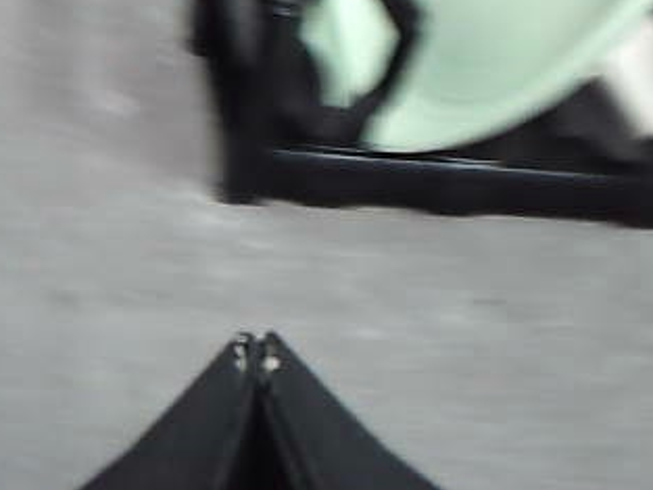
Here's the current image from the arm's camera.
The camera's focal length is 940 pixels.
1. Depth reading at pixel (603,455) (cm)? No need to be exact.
29 cm
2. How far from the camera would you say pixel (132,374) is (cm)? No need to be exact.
27 cm
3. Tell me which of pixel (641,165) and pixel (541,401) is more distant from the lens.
Pixel (641,165)
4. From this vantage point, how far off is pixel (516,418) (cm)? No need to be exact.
29 cm
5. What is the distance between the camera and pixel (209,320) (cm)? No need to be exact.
29 cm
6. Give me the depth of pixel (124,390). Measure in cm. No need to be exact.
26 cm
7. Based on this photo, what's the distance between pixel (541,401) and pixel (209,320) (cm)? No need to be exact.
10 cm
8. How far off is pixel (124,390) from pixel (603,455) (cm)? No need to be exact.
14 cm
